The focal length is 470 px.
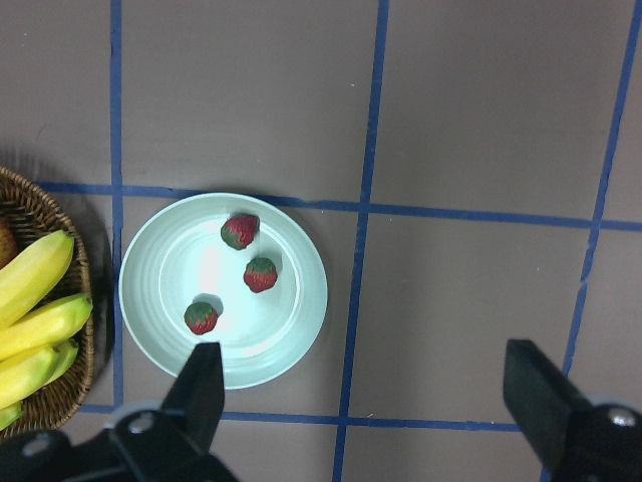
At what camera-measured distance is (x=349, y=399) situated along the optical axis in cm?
50.7

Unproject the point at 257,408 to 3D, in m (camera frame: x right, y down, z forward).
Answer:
(-0.077, 0.181, 0.504)

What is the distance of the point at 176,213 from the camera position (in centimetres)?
43.5

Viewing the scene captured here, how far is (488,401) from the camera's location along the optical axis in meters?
0.515

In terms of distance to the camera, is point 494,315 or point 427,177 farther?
point 494,315

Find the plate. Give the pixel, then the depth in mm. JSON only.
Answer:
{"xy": [161, 281], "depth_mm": 461}

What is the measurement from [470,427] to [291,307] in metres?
0.245

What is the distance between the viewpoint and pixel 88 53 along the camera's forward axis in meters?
0.425

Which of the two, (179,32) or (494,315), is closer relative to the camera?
(179,32)

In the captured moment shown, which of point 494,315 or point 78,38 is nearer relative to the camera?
point 78,38

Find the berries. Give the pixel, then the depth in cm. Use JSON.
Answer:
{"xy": [260, 273], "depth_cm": 43.9}

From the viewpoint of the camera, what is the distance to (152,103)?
1.431ft

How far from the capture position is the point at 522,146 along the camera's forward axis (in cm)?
45.8

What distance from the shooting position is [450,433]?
0.521m

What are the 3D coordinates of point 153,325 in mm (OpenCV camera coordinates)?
(-172, 85, 462)

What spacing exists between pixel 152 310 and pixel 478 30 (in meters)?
0.409

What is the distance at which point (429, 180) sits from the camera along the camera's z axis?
1.513 feet

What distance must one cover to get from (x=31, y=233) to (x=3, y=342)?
4.08 inches

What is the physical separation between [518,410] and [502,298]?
1.237 ft
